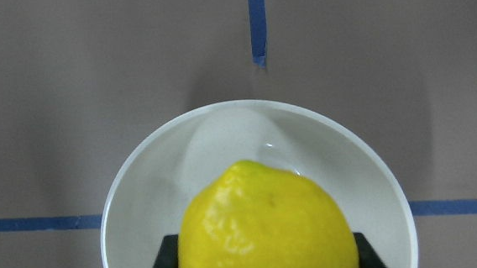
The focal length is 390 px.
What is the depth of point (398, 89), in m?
0.232
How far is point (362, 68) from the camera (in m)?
0.233
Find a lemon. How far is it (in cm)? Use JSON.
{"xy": [266, 246], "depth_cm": 12.3}
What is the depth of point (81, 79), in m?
0.257
